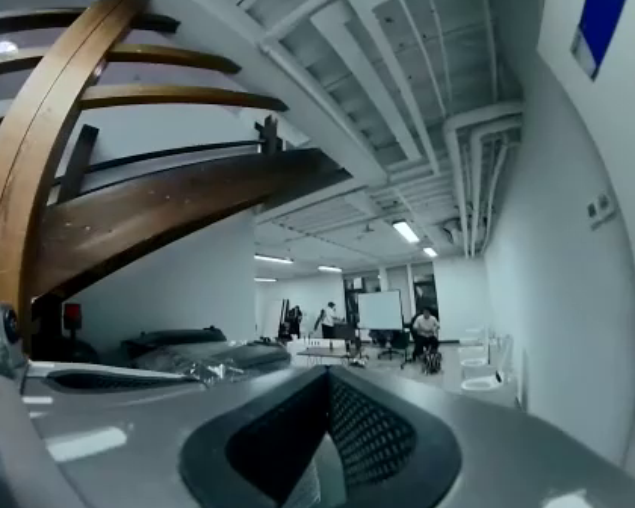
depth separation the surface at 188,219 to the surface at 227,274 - 1303 millimeters
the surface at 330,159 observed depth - 1572 millimeters
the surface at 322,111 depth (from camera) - 1150 millimeters
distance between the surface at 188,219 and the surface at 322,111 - 935 millimeters
